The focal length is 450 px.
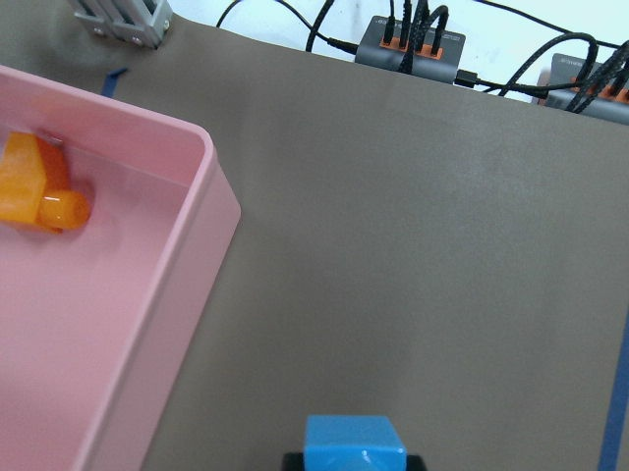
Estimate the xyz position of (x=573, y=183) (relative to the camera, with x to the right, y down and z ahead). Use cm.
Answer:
(17.4, -3.5, 30.7)

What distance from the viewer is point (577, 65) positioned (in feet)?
1.37

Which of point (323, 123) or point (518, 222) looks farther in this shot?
point (323, 123)

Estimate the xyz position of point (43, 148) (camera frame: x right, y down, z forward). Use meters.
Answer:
(-0.188, -0.059, 0.314)

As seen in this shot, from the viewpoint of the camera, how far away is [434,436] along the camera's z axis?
27.8cm

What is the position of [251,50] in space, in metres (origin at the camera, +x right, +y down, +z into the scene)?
(-0.050, -0.141, 0.350)

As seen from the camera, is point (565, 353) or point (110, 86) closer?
point (565, 353)

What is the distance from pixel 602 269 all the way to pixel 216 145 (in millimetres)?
276

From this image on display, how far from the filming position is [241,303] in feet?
1.00

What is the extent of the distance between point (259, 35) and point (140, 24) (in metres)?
0.17

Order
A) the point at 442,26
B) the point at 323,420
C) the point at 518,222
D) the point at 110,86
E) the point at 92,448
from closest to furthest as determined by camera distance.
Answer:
the point at 323,420
the point at 92,448
the point at 518,222
the point at 110,86
the point at 442,26

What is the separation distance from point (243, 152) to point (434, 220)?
145mm

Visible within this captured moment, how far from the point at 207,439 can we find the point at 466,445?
16.0 centimetres

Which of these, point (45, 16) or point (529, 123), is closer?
point (529, 123)

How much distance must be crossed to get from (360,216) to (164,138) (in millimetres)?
136

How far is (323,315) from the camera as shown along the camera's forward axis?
30.0 centimetres

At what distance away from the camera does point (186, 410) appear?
0.29m

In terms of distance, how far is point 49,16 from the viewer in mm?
373

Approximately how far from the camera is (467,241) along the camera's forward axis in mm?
304

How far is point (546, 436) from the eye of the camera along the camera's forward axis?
0.27 metres

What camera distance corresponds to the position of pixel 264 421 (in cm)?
28.7

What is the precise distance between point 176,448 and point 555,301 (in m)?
0.26

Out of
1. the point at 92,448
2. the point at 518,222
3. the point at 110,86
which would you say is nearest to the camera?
the point at 92,448
